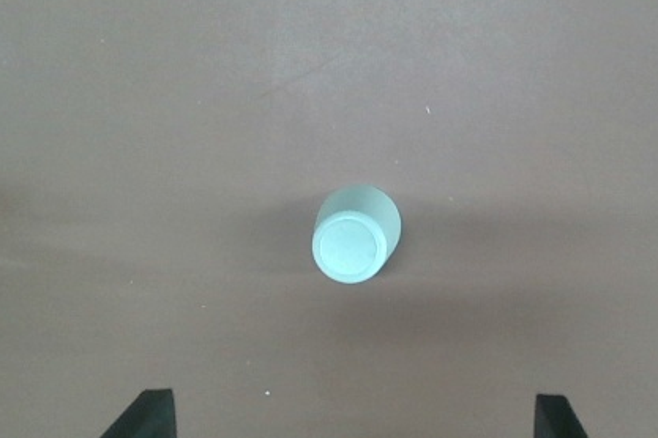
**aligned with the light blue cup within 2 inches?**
Yes

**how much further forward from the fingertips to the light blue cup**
11.7 inches

